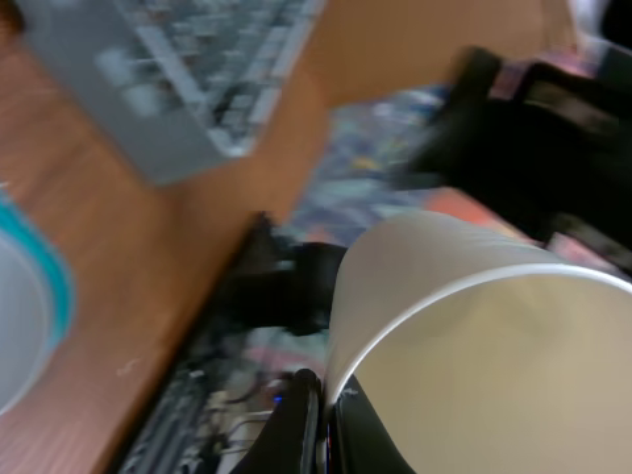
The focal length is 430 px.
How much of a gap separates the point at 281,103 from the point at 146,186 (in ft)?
1.18

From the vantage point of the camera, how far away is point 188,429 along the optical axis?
0.41m

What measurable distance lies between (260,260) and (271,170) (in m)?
0.17

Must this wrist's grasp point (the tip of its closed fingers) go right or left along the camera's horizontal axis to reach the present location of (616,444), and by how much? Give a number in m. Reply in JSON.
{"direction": "right", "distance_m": 0.071}

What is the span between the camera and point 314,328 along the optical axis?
0.40 m

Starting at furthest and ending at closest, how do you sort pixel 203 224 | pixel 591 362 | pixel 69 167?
pixel 203 224, pixel 69 167, pixel 591 362

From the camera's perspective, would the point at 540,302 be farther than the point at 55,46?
No

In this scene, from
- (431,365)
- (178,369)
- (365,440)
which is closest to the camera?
(365,440)

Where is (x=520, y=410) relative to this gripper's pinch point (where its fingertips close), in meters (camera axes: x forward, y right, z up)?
(0.027, 0.059, -0.016)

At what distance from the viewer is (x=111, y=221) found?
391 mm

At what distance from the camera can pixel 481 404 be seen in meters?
0.13

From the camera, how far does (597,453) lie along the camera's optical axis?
4.02 inches

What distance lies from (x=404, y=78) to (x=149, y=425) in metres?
0.74

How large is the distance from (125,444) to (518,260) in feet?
1.29

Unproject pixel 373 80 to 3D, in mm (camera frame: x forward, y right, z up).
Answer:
(856, 115, 313)

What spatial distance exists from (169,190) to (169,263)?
8.0 centimetres

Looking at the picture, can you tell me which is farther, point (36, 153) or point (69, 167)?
point (69, 167)

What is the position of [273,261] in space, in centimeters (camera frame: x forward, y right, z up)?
(57.6, -5.7, -3.3)

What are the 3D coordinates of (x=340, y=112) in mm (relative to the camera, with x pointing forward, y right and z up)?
(938, 54, 273)

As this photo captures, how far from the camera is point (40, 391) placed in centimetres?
31.3

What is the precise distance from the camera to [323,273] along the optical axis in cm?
40.7

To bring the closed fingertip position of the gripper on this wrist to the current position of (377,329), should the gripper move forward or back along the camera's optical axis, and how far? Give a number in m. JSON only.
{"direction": "back", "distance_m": 0.018}

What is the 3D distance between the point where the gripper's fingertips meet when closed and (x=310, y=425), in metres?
0.03

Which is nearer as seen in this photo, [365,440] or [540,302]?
[365,440]

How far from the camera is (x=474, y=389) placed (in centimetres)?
13.6

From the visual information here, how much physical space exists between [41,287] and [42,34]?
0.645 feet

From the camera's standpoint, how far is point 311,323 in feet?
1.30
